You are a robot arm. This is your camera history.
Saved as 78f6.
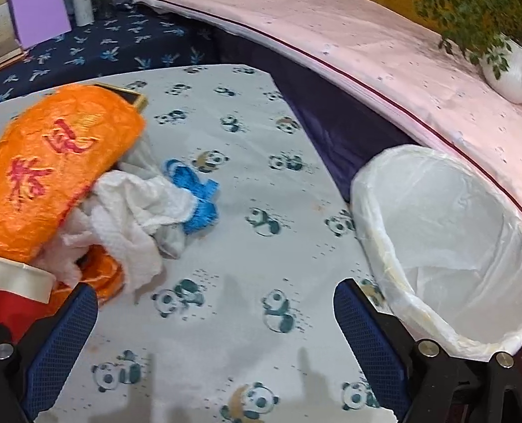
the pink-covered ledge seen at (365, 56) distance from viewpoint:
43.9 centimetres
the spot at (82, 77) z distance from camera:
54.8 centimetres
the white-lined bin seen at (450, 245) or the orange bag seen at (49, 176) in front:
the orange bag
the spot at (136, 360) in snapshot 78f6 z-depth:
17.9 centimetres
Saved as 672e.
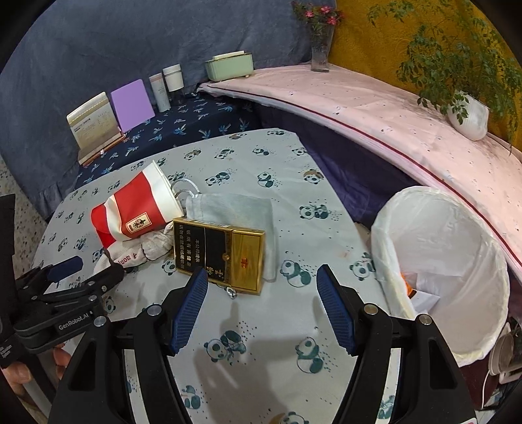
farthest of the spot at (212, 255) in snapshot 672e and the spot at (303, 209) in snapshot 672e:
the spot at (303, 209) in snapshot 672e
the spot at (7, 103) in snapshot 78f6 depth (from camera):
37.0 centimetres
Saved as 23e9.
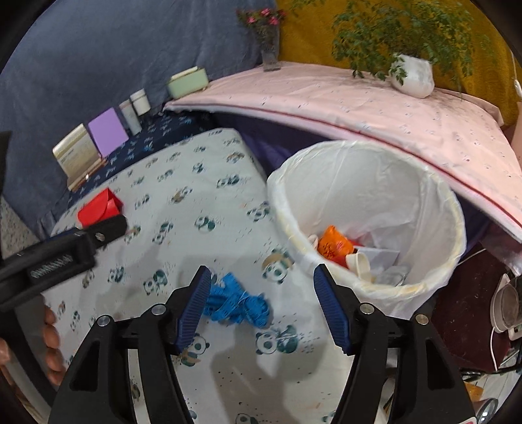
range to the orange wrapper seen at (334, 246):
32.9 centimetres
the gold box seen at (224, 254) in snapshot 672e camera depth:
17.4 centimetres
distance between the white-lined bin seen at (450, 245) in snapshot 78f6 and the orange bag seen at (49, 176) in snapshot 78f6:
47.8 centimetres
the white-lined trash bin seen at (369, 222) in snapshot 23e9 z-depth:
37.0 centimetres
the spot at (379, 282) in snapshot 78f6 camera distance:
23.1 centimetres
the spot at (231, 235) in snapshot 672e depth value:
16.9 centimetres
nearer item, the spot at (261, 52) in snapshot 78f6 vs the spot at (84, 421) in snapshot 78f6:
the spot at (84, 421) in snapshot 78f6
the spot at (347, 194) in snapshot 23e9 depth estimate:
35.2 centimetres
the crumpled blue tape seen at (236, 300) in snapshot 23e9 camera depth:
15.8 centimetres
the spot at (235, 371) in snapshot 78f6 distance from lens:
18.4 centimetres
